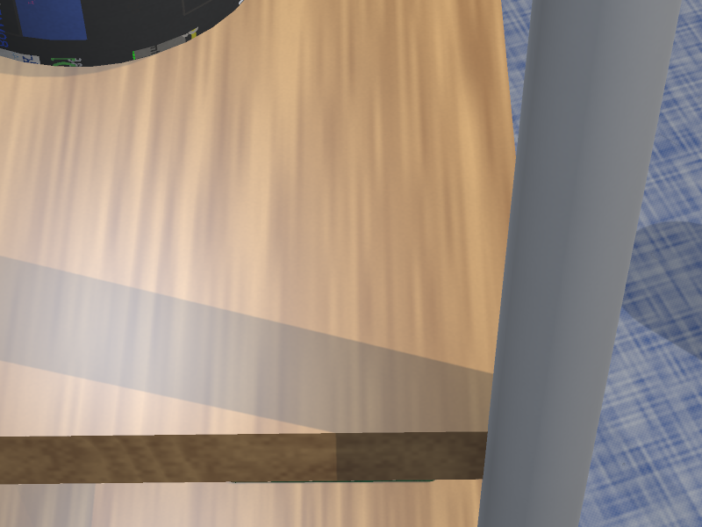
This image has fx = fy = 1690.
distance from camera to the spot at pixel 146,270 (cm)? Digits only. 34.8
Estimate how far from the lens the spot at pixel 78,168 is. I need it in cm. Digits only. 36.6
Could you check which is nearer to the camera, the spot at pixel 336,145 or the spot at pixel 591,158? spot at pixel 591,158
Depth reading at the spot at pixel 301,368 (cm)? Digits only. 33.2
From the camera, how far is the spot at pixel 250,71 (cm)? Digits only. 38.4
